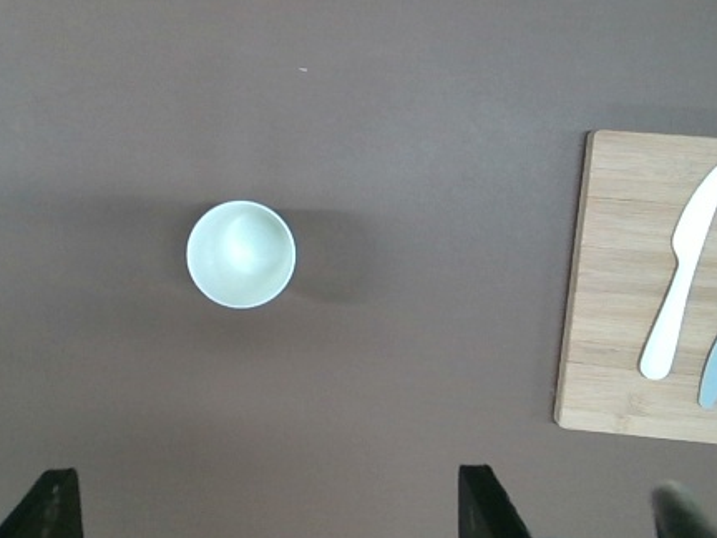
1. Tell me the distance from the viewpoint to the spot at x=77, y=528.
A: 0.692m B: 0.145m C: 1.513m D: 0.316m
B: 0.145m
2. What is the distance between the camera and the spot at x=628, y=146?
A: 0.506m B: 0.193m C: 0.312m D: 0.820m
A: 0.506m
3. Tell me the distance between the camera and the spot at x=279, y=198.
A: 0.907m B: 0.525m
B: 0.525m
